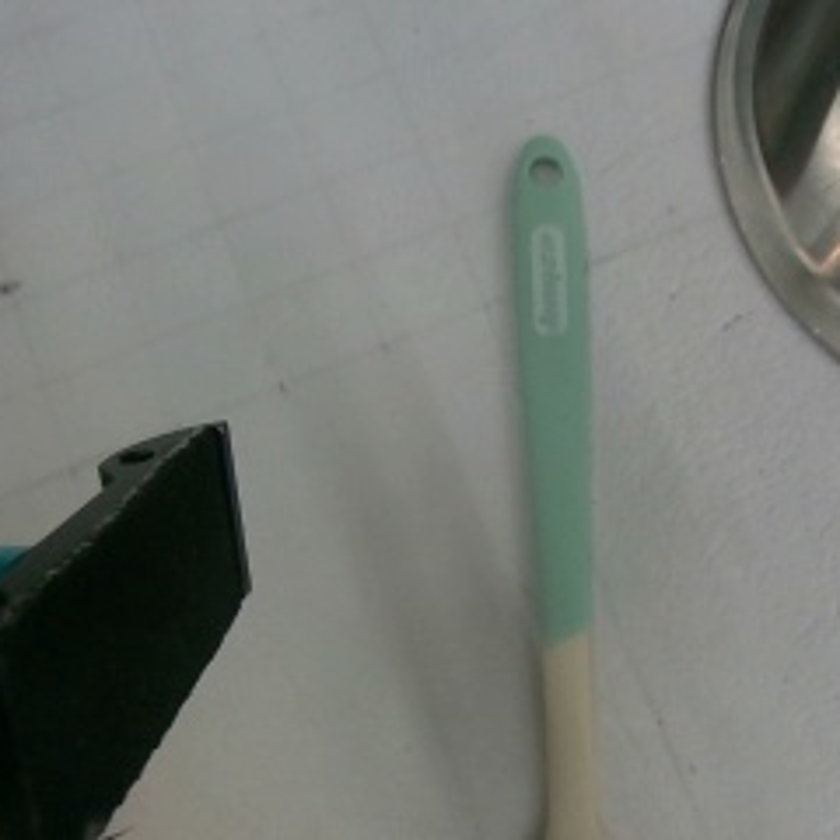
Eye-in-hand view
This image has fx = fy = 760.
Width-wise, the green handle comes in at 0.6 inches.
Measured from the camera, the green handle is 6.6 inches away.
